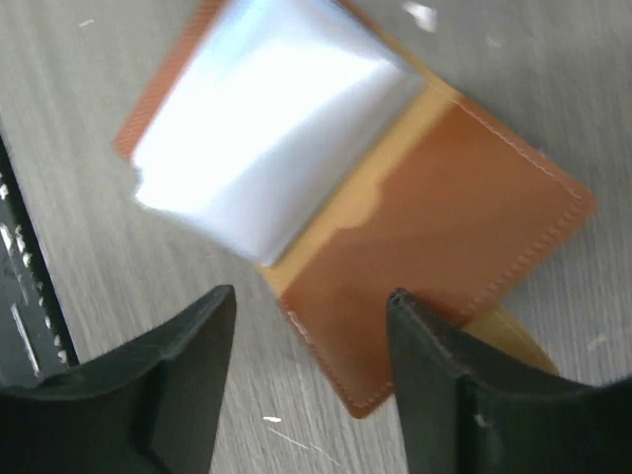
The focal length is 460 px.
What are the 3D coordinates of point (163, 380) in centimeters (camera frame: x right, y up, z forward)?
(-2.7, -2.6, 8.2)

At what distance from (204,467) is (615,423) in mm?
98

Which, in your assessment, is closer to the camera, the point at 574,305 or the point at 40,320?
the point at 574,305

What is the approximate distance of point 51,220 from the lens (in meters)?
0.216

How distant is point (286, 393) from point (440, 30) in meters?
0.165

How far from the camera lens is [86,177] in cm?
20.7

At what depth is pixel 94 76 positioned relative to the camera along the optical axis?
0.195m

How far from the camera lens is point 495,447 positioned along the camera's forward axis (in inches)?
2.36

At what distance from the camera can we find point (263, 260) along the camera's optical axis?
0.612 ft

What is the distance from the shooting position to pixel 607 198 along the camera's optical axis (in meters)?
0.166

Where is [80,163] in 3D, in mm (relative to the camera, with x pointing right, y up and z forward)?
(-106, 33, 205)

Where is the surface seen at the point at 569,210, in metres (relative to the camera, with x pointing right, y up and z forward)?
(0.071, 0.008, 0.127)

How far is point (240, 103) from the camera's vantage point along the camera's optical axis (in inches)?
6.70

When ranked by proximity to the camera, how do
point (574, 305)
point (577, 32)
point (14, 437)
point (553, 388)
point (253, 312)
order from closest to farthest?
point (14, 437) → point (553, 388) → point (577, 32) → point (574, 305) → point (253, 312)

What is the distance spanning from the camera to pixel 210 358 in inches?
4.60

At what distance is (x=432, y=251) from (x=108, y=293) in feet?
0.510

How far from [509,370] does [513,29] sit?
0.429 feet

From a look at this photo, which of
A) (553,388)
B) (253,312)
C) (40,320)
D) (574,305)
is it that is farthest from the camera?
(40,320)

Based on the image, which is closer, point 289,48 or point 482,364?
point 482,364

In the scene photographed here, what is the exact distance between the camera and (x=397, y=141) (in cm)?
16.5

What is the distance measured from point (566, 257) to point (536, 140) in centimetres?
4.6

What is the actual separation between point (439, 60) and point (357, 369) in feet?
0.378

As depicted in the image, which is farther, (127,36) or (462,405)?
(127,36)
